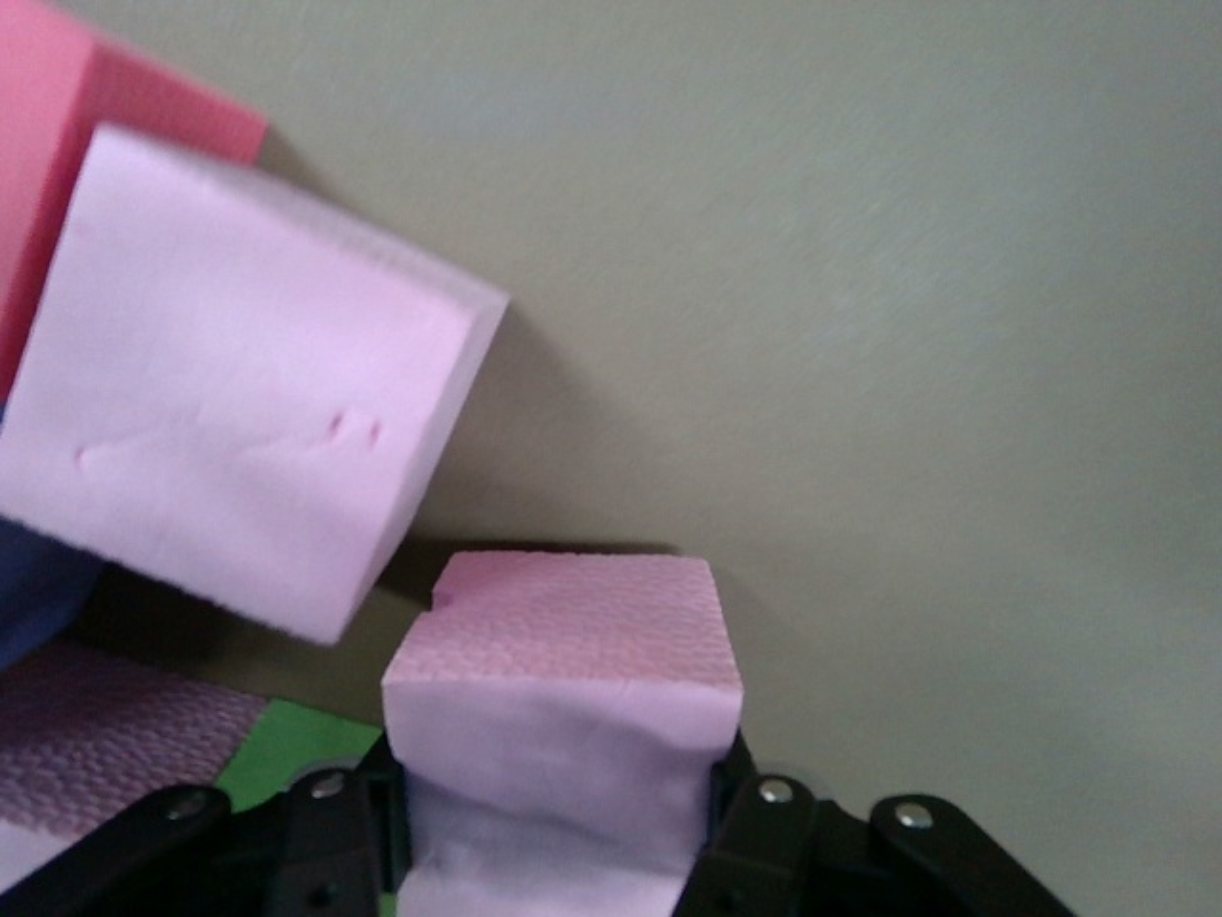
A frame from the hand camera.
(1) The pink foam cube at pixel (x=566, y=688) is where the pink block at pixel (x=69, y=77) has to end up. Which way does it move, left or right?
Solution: Right
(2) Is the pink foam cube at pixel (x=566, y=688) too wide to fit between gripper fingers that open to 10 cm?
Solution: No
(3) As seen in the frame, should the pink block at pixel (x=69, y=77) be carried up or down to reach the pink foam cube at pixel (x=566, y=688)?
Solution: Down
